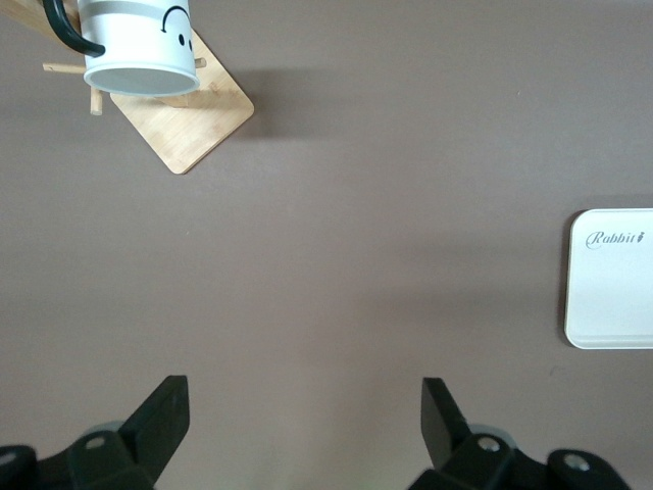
the surface at (133, 104) depth value (mm) = 588
the surface at (123, 374) depth value (mm) = 652
depth to the surface at (438, 58) (mm) = 580
the surface at (165, 109) range from camera (mm) = 588
the surface at (354, 420) camera distance (mm) = 655
